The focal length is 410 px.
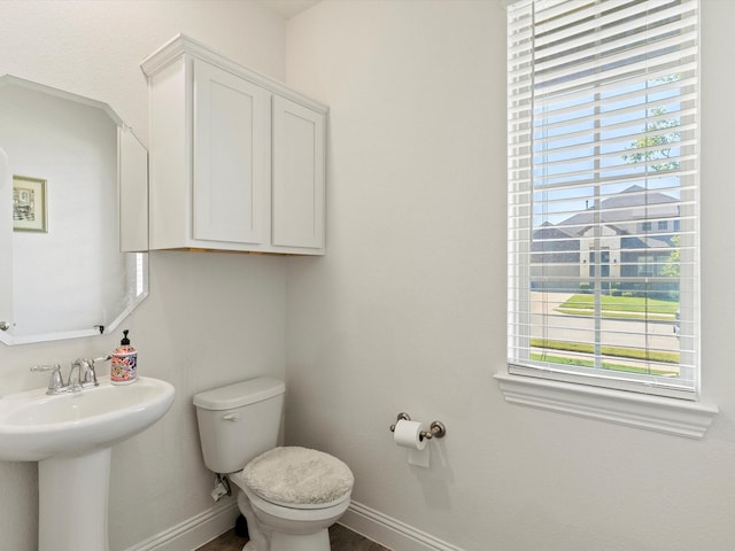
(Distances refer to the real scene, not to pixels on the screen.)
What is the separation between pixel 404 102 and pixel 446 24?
343 millimetres

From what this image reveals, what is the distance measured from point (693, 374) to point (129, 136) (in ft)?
7.22

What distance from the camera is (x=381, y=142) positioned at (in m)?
1.93

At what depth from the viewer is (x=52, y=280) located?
1.50m

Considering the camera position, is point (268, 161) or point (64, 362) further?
point (268, 161)

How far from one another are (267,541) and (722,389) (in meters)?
1.79

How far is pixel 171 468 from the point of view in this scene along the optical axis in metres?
1.83

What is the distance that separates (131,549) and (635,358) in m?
2.08

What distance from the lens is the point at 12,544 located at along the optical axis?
141 centimetres

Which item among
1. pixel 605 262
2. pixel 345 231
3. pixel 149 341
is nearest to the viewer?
pixel 605 262

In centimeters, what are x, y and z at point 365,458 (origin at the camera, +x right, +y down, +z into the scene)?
(-1, 90, 200)

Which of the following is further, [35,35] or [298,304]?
[298,304]

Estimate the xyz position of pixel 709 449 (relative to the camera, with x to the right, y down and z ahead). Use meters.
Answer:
(1.01, 0.51, 1.21)

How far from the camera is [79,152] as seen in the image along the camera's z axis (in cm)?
157

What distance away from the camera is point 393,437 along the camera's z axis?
6.22ft

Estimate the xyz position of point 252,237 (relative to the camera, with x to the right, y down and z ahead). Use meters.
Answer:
(-0.51, -0.17, 1.79)

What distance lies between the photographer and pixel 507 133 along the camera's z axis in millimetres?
1566

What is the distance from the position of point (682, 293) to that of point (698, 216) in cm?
23

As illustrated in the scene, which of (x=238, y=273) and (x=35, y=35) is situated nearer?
(x=35, y=35)

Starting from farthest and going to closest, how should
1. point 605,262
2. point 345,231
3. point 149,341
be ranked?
1. point 345,231
2. point 149,341
3. point 605,262

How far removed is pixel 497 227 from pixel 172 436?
168 centimetres

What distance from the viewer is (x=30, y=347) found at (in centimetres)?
144

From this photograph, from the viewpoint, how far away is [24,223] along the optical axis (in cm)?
144
